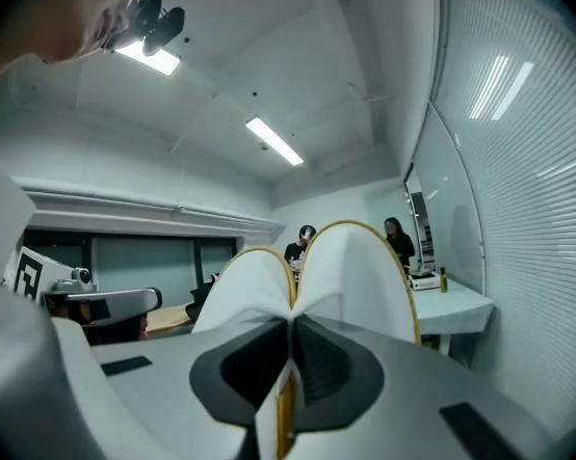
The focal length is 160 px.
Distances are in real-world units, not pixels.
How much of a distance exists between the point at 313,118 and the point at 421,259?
3.034 metres

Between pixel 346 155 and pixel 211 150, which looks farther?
pixel 346 155

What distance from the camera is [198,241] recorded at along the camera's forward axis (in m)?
2.593

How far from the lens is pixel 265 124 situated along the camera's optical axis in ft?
5.411

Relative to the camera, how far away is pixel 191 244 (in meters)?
2.505

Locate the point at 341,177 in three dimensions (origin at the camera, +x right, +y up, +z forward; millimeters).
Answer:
(1157, 1166, 3239)

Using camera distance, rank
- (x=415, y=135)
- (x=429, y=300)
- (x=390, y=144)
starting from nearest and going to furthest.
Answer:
(x=429, y=300) < (x=415, y=135) < (x=390, y=144)

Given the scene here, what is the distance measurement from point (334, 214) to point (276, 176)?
1840 millimetres

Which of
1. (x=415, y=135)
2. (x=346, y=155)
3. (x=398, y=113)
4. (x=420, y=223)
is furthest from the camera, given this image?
(x=346, y=155)

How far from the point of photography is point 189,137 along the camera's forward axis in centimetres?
216.7

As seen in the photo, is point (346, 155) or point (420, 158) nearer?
point (420, 158)

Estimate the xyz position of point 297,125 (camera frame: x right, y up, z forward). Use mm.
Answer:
(154, 1780, 2401)

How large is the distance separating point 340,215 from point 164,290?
342.0 centimetres

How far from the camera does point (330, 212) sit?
3293mm

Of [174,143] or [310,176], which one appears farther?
[310,176]

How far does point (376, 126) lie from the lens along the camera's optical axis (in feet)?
8.103

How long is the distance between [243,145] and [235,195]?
3.284 feet

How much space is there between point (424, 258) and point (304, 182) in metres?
3.001

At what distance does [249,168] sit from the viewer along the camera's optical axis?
11.336 ft

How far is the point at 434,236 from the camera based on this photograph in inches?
59.82

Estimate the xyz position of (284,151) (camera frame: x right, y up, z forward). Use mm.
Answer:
(-59, 1161, 2186)

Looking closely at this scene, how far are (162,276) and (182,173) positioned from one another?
164.1 cm

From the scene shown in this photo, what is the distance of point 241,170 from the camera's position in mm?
3378
